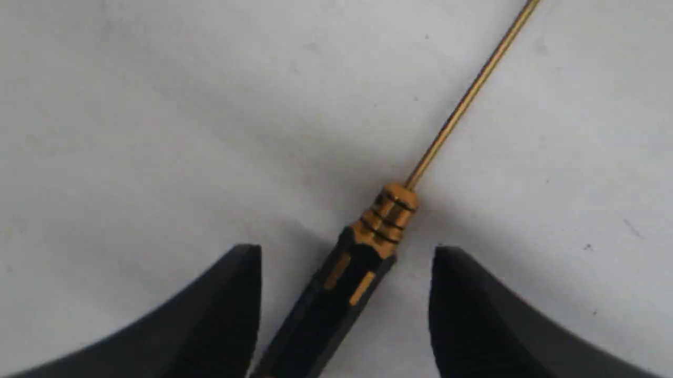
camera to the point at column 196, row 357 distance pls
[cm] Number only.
7.3
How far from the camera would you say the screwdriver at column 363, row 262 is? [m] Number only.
0.140
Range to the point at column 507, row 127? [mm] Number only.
143
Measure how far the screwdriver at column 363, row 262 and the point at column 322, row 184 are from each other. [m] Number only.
0.029
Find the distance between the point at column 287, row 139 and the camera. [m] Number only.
0.152
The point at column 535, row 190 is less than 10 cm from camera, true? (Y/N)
N
